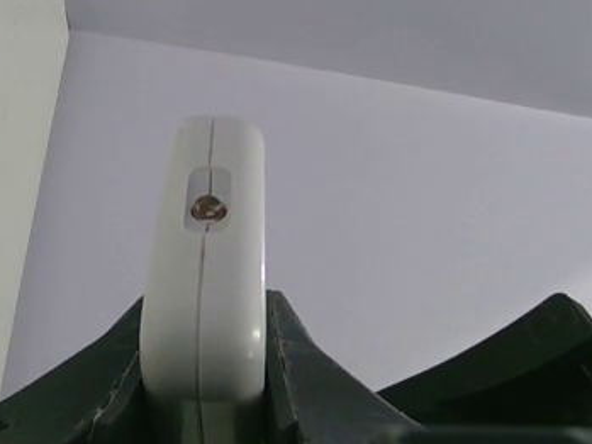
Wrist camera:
**The spot at pixel (301, 410) or the spot at pixel (550, 155): which one is nearer the camera?**
The spot at pixel (301, 410)

**Depth reading at the spot at pixel (243, 172)?**
About 0.107 metres

**Report the depth value at the spot at pixel (362, 117).**
About 1.038 metres

**Is the spot at pixel (119, 226) nearer to the point the photo was taken from than the spot at pixel (457, 148)?**
Yes

**Any idea how far the spot at pixel (0, 160) is from the spot at pixel (301, 410)?**
About 0.641 metres

**Can you measure the spot at pixel (457, 148) to the spot at pixel (362, 117)?**
About 0.156 metres

**In this picture, how far from the camera is the spot at pixel (0, 160)?**
About 0.642 metres

